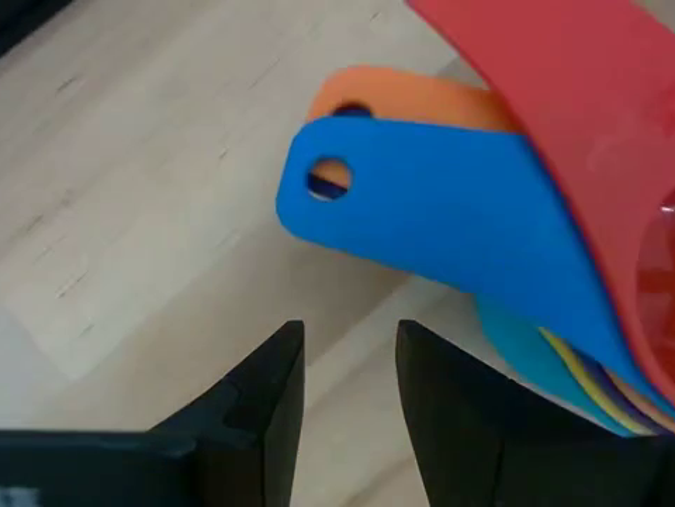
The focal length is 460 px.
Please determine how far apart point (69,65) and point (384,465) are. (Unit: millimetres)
170mm
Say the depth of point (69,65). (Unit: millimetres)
145mm
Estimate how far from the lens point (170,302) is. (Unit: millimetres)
147mm
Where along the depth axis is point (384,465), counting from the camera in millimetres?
153mm
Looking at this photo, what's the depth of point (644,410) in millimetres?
103mm
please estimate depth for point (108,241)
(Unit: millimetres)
145mm
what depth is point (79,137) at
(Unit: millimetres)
145mm
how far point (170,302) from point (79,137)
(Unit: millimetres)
62mm
